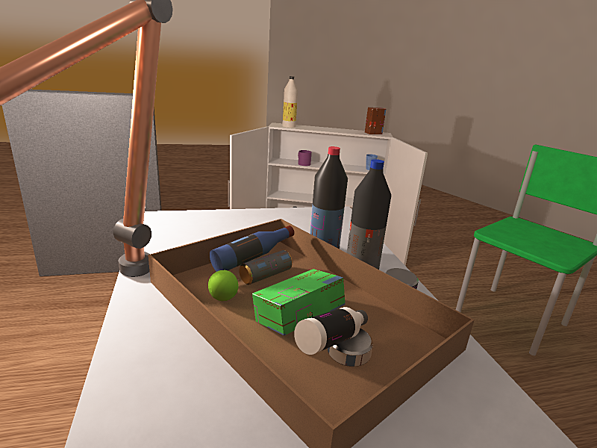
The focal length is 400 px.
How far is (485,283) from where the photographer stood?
7.934 ft

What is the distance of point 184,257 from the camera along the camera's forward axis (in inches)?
39.68

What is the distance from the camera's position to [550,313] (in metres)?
1.75

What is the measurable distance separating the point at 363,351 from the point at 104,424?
1.439 feet

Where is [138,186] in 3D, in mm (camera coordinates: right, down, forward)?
(-371, -87, 935)

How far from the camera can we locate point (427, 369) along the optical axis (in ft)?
2.33

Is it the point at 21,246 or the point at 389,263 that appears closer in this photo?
the point at 389,263

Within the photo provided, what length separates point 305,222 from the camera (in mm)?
1366

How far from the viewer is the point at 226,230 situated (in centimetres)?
126.9

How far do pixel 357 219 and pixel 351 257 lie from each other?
9.9cm

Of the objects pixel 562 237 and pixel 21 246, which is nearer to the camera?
pixel 562 237

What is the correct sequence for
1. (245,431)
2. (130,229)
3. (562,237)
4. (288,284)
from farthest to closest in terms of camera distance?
1. (562,237)
2. (130,229)
3. (288,284)
4. (245,431)

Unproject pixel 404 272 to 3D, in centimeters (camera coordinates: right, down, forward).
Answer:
(26.9, 12.3, 102.8)

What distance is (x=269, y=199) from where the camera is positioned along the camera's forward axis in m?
2.90

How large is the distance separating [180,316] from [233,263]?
17.3 centimetres

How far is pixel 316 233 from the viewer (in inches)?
43.21

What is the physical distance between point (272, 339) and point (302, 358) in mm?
78

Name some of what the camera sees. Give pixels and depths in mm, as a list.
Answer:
- box (298, 299): 800 mm
- bottle (328, 329): 679 mm
